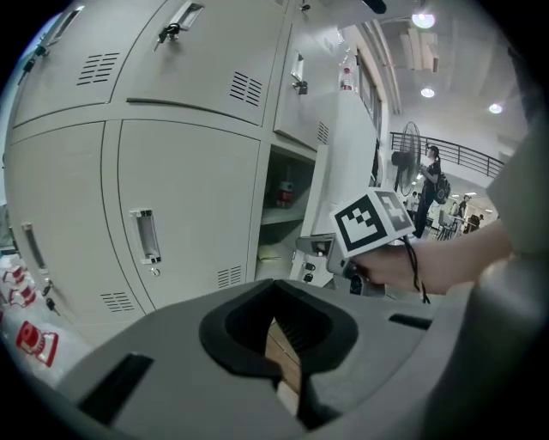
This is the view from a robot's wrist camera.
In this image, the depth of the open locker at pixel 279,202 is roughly 23.5 inches.
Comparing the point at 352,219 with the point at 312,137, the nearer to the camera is the point at 352,219.
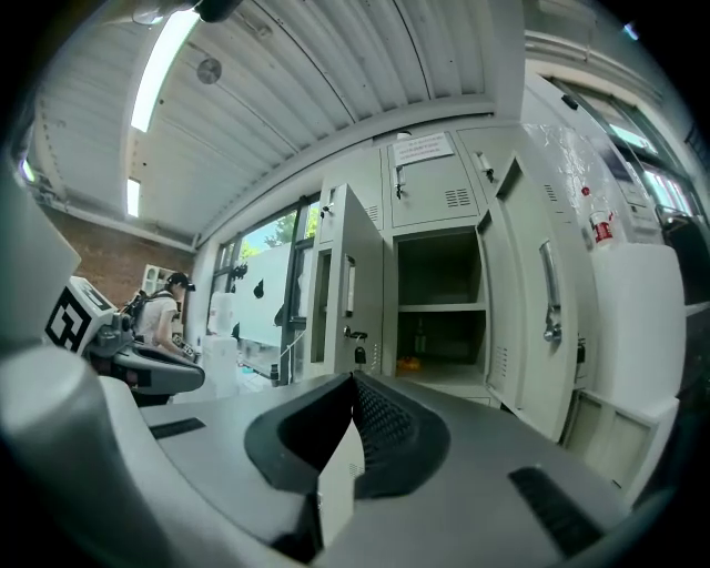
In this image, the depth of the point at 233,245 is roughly 110.8 inches.
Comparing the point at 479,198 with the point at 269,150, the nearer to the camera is the point at 479,198.
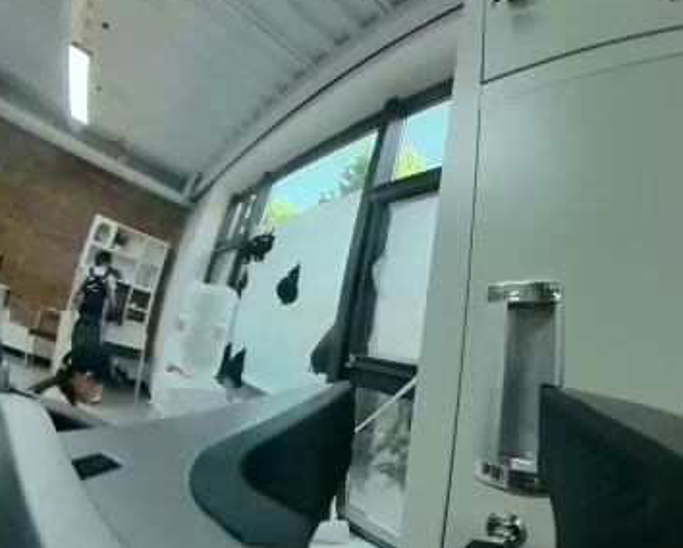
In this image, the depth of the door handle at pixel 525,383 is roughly 4.7 inches.
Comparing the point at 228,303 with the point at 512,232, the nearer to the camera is the point at 512,232.
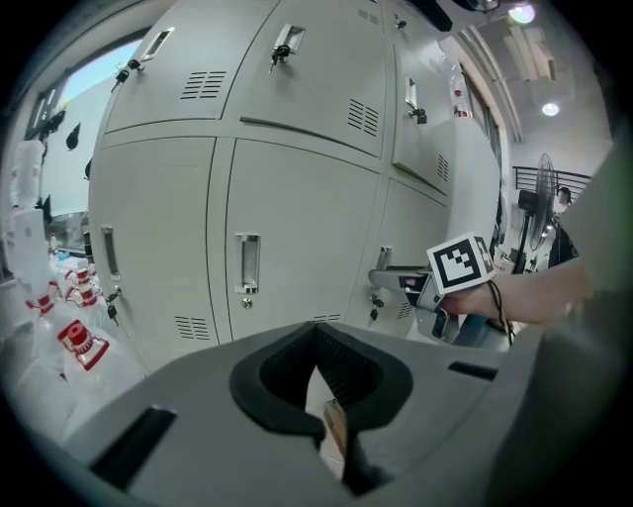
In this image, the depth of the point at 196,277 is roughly 8.5 inches.
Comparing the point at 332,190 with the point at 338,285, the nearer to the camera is the point at 332,190.
